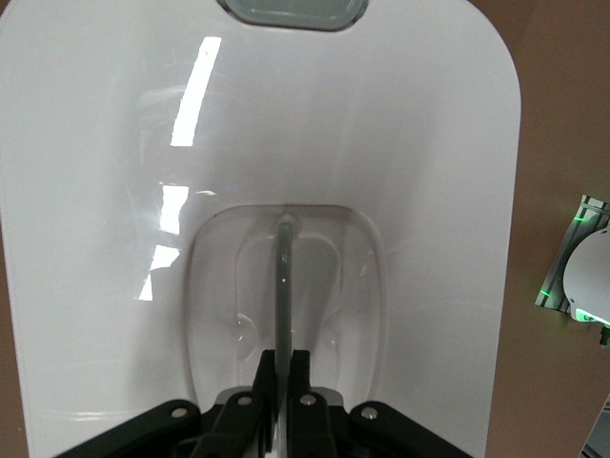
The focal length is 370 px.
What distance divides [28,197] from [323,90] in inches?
5.84

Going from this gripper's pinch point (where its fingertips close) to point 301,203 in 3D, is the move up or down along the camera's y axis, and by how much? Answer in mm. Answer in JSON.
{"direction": "up", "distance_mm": 78}

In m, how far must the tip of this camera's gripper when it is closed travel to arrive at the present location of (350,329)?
0.065

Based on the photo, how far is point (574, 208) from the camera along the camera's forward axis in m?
0.448

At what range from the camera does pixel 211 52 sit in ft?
0.552

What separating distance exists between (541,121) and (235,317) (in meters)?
0.401

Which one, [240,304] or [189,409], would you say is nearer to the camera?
[189,409]

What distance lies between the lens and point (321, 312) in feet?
0.698

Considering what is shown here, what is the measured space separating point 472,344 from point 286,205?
0.479 ft

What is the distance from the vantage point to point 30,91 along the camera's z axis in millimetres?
158

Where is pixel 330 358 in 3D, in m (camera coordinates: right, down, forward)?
(0.013, 0.074, 0.217)

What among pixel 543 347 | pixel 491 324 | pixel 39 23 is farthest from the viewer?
pixel 543 347

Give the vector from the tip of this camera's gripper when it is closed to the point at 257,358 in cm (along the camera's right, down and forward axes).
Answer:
(-1.8, 0.8, 4.4)

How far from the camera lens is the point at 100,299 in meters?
0.188

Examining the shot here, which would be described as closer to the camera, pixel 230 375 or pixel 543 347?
pixel 230 375

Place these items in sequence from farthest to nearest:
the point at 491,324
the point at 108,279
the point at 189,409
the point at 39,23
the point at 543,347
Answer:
the point at 543,347, the point at 491,324, the point at 108,279, the point at 39,23, the point at 189,409

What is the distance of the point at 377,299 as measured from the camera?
21.7 centimetres

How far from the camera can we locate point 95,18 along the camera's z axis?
0.155 meters

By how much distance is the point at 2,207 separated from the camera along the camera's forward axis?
0.167 metres

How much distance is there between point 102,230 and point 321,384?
0.478 feet

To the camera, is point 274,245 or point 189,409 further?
point 274,245

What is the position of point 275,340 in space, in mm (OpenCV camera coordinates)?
(-15, 49, 171)

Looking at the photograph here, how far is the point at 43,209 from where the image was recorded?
17.1 cm

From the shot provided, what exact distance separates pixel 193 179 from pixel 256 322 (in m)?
0.084

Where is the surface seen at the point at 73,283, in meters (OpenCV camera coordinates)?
(-0.117, 0.025, 0.183)

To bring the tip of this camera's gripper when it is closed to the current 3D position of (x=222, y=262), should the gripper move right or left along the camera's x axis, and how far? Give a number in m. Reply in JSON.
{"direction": "left", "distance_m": 0.035}

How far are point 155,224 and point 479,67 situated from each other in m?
0.186
